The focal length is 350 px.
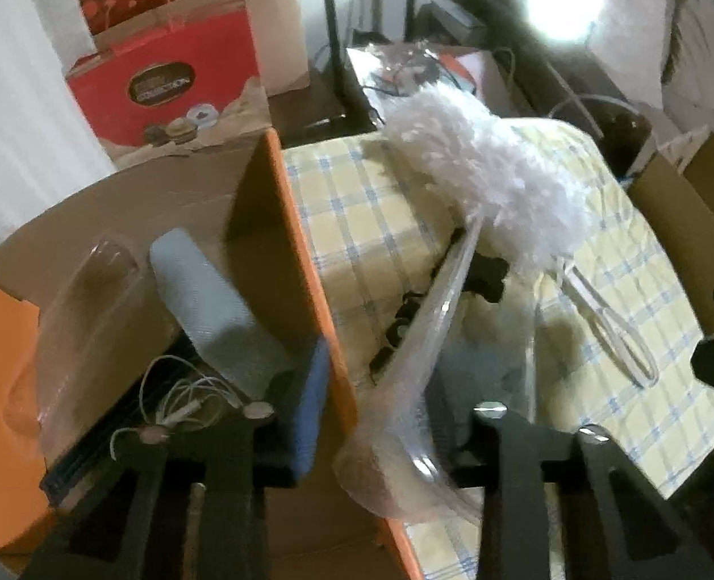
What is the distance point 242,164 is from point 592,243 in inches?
11.02

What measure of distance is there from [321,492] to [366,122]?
1.638 ft

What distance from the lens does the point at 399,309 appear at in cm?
23.1

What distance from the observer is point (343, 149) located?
290 mm

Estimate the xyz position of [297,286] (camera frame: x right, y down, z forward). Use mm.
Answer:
(-40, -2, 236)

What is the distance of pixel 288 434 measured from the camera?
0.07 m

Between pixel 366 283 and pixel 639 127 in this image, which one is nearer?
pixel 366 283

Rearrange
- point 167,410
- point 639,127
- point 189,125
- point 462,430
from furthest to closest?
point 189,125 → point 639,127 → point 167,410 → point 462,430

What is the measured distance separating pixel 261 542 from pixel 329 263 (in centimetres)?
20.9

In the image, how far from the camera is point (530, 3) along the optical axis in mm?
465

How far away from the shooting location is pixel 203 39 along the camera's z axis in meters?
0.36

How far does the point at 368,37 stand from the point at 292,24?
1.175ft

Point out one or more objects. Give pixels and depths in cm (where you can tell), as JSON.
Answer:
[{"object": "grey case", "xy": [216, 310], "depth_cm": 19.8}, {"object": "orange cardboard box", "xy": [254, 244], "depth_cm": 24.9}, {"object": "clear container", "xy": [74, 321]}, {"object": "clear plastic tray", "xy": [432, 344]}]

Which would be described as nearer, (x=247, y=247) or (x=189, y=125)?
(x=247, y=247)

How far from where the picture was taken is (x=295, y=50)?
50.1 centimetres

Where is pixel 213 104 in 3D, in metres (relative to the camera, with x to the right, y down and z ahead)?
(-0.230, -0.283, 0.464)

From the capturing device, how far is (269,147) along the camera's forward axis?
0.18 m

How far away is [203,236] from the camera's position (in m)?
0.24
